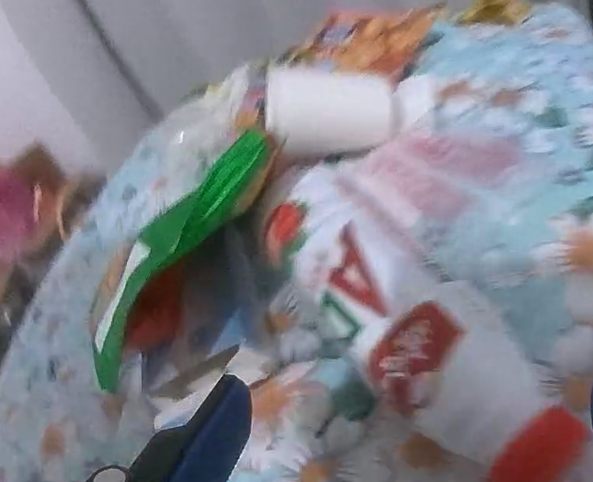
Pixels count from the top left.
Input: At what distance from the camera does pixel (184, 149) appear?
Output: 49.8 cm.
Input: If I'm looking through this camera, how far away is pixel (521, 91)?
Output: 31.5 cm.
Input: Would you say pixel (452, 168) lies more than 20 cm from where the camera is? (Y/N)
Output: Y.
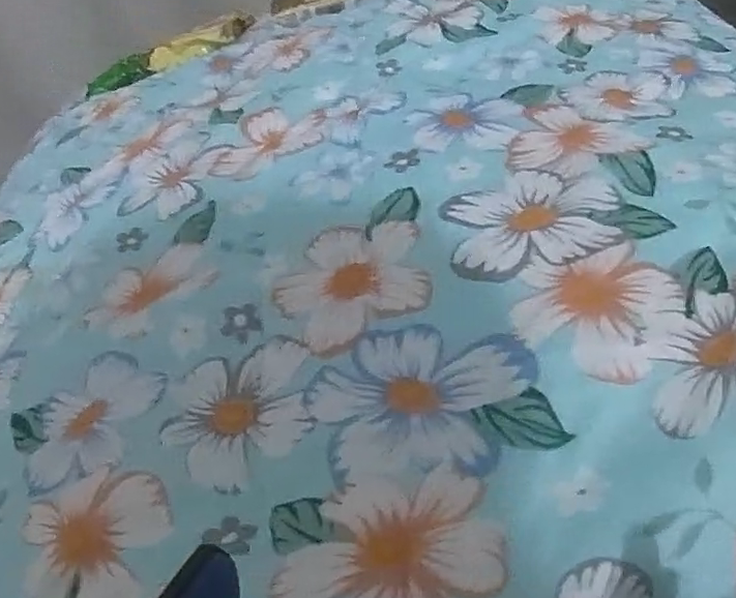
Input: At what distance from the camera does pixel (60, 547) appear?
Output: 19.8 cm.
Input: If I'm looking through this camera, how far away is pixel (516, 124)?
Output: 30.8 cm.
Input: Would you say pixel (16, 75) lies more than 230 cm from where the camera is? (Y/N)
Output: N.
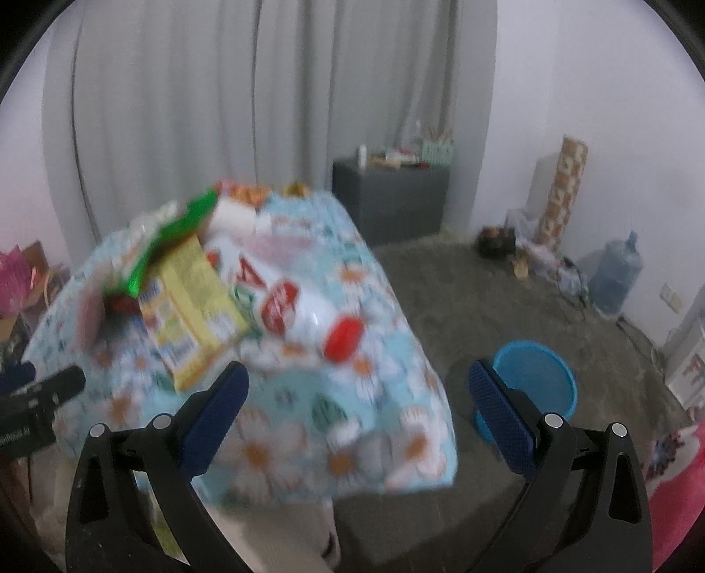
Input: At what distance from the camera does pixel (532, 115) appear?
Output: 114.5 cm.
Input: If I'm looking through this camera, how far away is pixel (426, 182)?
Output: 127.1 cm.
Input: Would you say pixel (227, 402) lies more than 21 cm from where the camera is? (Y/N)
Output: N.
